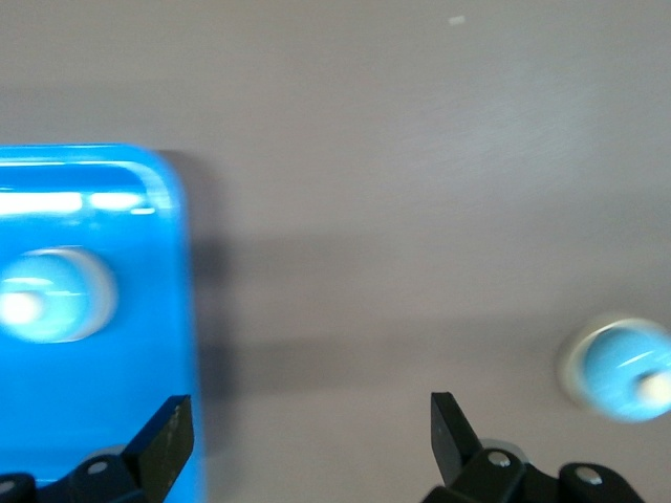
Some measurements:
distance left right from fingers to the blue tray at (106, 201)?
Left 5.6 in
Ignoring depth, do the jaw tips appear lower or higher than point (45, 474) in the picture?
Higher
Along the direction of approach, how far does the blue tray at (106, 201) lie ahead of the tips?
4.6 in
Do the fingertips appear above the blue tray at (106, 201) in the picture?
No
